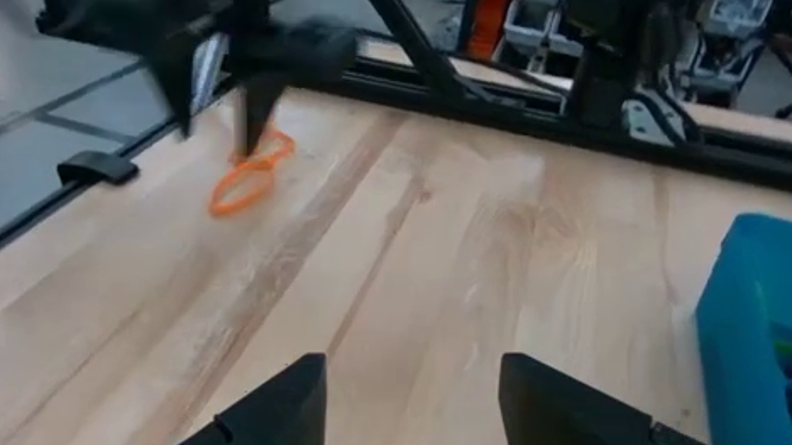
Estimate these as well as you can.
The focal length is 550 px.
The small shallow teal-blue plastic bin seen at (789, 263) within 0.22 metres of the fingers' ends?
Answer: no
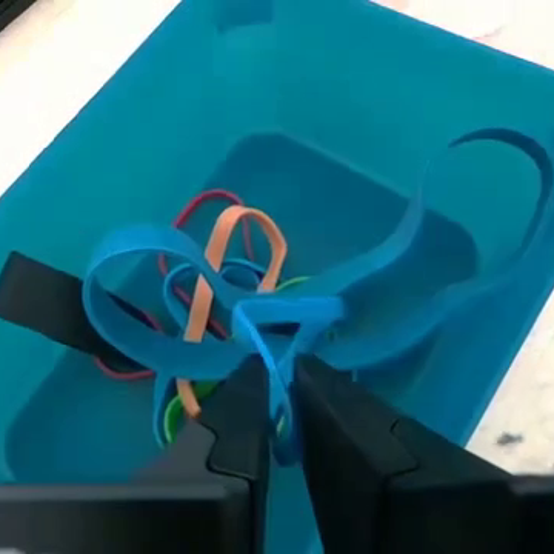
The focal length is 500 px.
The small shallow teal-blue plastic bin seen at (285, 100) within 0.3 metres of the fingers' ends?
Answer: yes
